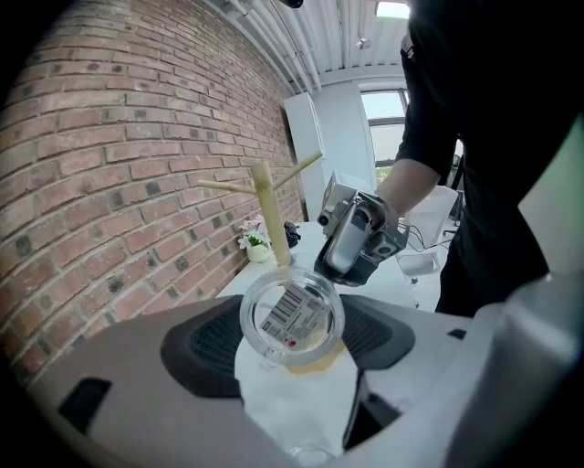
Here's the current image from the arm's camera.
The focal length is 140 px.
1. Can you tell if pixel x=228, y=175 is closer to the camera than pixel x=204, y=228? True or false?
false
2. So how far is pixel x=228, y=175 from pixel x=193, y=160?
approx. 17.7 cm
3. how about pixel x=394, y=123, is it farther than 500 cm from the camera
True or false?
false
